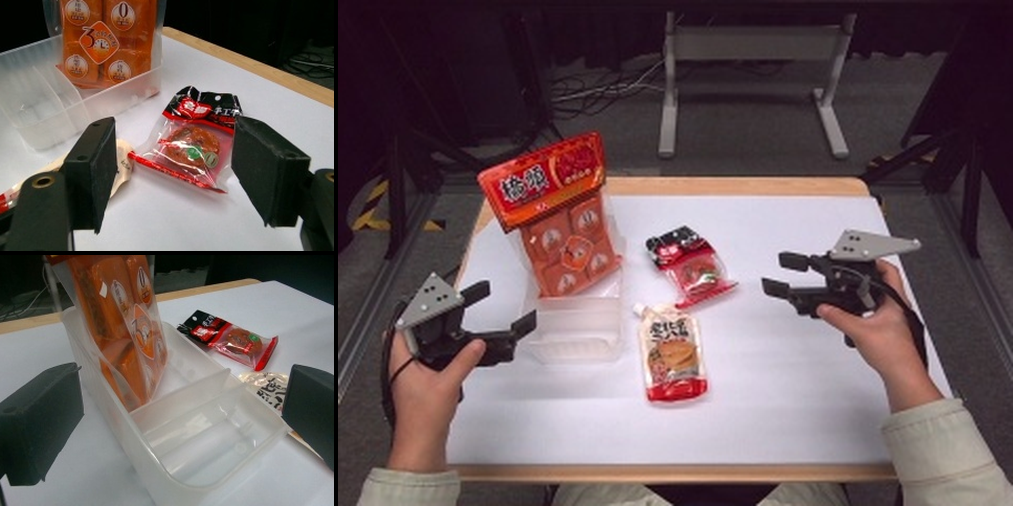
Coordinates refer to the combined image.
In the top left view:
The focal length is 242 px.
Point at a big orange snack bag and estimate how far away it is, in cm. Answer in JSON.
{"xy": [105, 35], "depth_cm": 35.5}
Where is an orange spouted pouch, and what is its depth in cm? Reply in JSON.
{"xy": [125, 161], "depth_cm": 27.7}
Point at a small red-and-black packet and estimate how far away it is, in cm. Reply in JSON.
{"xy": [192, 139], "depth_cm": 27.9}
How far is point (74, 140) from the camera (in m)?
0.330
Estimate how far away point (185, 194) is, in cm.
25.0
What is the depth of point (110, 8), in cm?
34.1
